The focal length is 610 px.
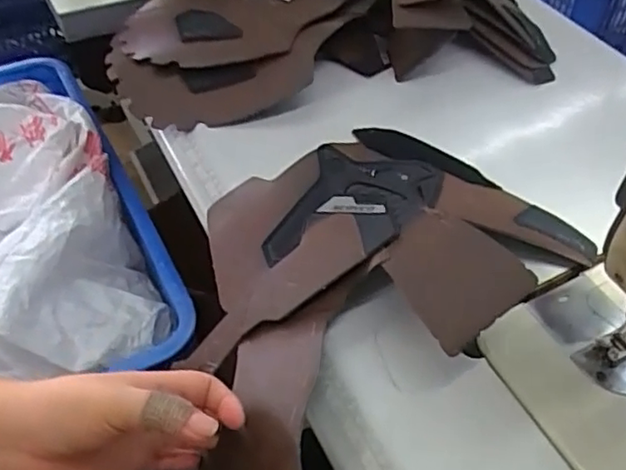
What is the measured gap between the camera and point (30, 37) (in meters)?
1.51

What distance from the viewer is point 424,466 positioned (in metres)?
0.38

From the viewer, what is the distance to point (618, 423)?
39.8cm

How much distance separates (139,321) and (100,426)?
11.36 inches

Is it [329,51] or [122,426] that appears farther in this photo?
[329,51]

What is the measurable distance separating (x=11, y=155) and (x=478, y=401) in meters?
0.64

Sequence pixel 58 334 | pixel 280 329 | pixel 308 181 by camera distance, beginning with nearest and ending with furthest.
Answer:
pixel 280 329 < pixel 308 181 < pixel 58 334

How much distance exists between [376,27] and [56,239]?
1.298ft

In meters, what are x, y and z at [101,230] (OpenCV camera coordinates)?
(-0.221, -0.005, 0.656)

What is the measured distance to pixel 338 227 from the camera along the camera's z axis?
1.479 feet

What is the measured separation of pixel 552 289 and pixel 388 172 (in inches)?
6.23

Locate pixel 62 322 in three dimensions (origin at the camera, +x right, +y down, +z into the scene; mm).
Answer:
(-237, 83, 599)

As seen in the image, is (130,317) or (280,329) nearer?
(280,329)

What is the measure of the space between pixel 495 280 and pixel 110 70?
452 millimetres

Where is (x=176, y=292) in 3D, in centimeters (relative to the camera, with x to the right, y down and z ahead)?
(-13.9, 5.9, 64.0)

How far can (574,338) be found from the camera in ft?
1.42

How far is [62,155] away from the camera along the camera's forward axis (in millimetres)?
735

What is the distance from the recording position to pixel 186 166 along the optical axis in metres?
0.58

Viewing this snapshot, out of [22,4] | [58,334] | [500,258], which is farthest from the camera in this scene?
[22,4]

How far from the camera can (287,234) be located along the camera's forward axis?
0.47m

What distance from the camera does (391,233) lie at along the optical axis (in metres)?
0.43

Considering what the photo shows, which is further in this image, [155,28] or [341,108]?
[155,28]

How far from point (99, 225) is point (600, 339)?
0.49m
